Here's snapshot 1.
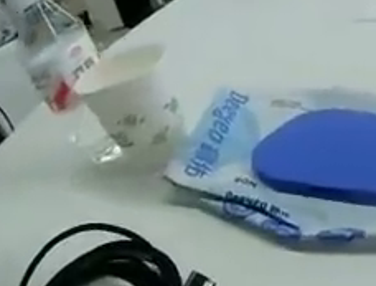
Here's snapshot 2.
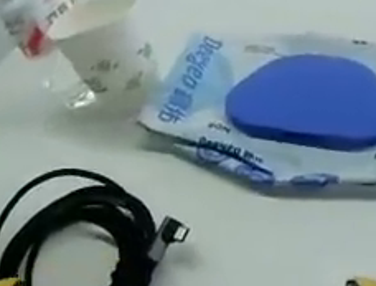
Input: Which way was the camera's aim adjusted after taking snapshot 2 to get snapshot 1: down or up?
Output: up
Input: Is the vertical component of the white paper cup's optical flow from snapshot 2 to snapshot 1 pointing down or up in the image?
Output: down
